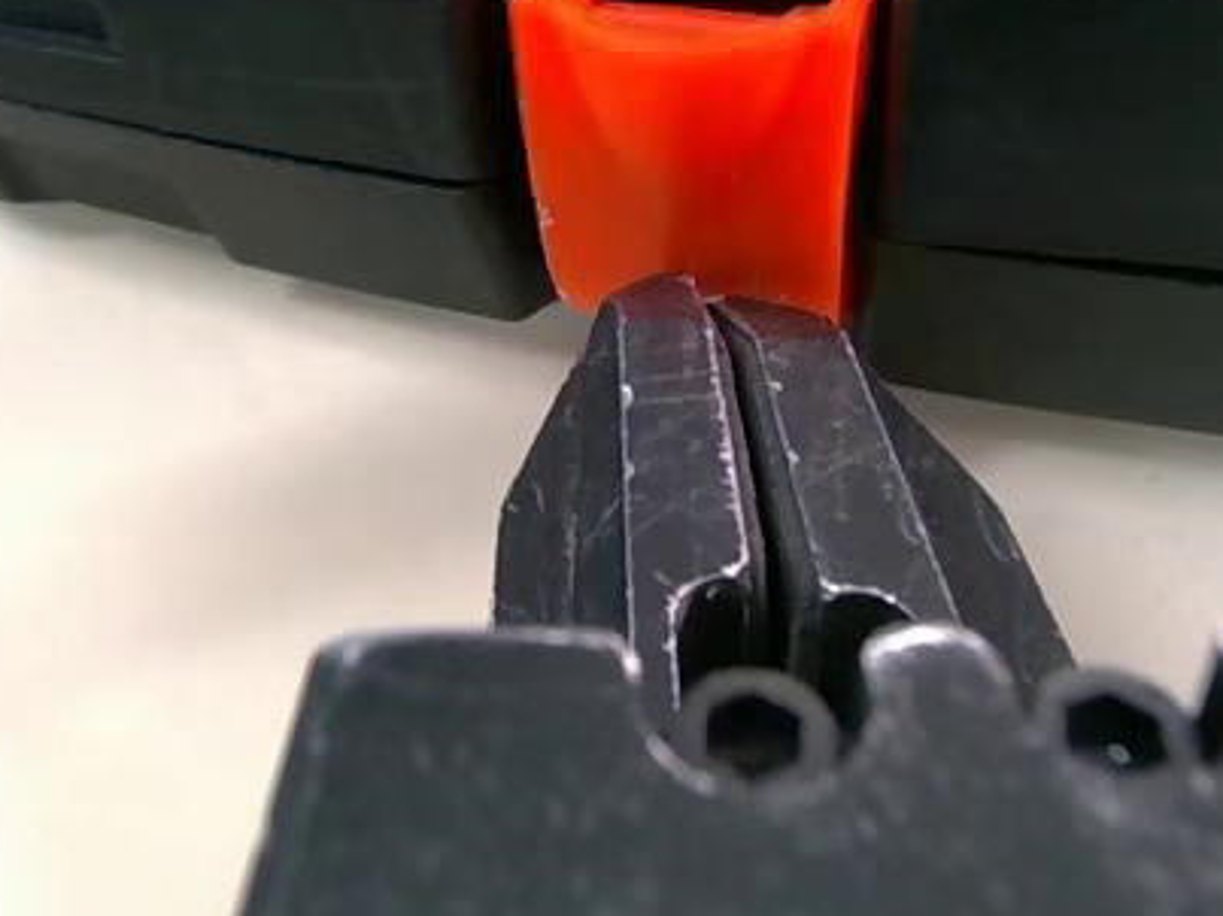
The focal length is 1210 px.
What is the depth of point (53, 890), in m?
0.107
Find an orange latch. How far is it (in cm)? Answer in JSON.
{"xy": [690, 134], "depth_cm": 8.8}
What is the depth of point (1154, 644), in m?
0.105
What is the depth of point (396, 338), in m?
0.142
